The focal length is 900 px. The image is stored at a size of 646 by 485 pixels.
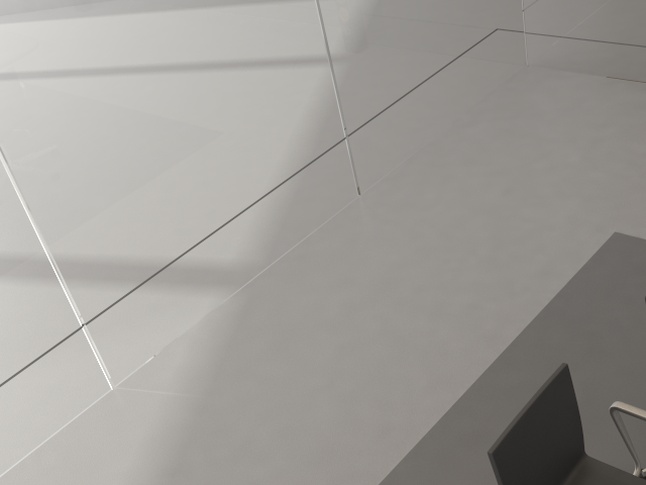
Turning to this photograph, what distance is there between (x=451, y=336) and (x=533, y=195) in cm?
124

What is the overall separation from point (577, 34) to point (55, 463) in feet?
13.8

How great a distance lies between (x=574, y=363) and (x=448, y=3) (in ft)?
8.69

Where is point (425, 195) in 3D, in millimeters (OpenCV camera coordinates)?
(596, -271, 5213)

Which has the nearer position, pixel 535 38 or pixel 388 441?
pixel 388 441

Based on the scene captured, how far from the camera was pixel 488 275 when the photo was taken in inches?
176

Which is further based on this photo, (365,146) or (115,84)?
(365,146)

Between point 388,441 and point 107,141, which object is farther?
point 107,141

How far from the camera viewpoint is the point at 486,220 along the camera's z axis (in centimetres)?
486

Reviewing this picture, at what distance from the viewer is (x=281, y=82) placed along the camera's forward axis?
4.67 meters

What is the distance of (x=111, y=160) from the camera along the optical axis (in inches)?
159

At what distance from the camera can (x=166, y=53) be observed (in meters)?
4.12

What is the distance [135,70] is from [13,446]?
5.76ft

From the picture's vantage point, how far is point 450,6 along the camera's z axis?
556 cm

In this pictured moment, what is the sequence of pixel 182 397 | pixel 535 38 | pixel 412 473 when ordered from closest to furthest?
pixel 412 473
pixel 182 397
pixel 535 38

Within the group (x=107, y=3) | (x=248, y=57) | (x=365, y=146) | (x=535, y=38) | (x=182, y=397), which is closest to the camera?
(x=107, y=3)

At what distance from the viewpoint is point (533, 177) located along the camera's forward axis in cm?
513

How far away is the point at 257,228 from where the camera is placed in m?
4.80

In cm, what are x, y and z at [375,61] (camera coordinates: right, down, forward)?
(30, -103, 518)

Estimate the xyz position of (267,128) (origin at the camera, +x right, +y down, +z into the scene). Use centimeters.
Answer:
(-28, -58, 469)

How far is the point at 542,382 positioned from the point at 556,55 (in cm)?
310

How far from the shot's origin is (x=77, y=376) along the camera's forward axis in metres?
4.17

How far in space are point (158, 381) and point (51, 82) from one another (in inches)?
58.0
